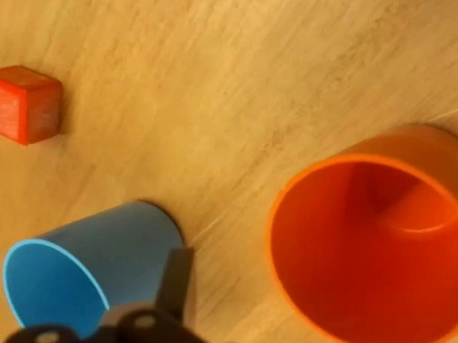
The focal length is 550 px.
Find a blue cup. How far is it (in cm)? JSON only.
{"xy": [110, 279], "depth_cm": 27.0}
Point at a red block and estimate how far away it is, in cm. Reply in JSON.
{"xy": [21, 92], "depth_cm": 31.7}
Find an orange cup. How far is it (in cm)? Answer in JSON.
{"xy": [375, 222], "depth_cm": 26.8}
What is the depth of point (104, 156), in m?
0.343
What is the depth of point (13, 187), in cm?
39.9
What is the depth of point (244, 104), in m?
0.283
